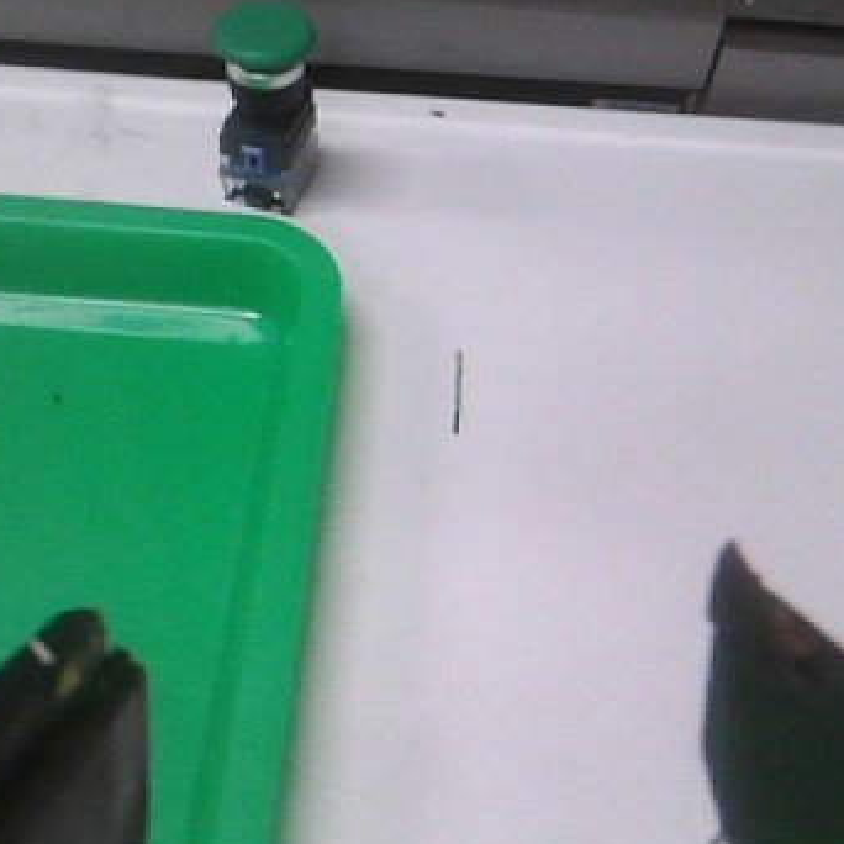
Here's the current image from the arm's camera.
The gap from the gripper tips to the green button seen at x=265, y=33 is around 0.358 m.
